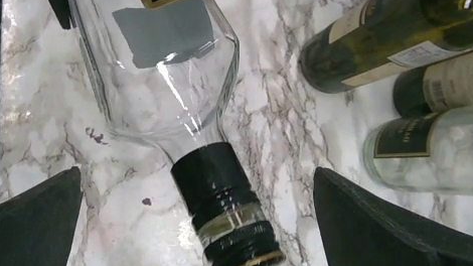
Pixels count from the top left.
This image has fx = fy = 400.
In this photo, is the wine bottle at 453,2 on the right or the left side of the gripper?
Answer:
right
The black cap at 211,179 remains still. In the picture, must the wine bottle travel down or up to get to it?
Answer:
down
Would a robot that picked up the wine bottle and carried it to the black cap at 211,179 need to move it farther from the camera or closer to the camera?
Answer:
closer
Compared with the wine bottle, is the black cap at 211,179 on the right or the left in the picture?
Answer:
left
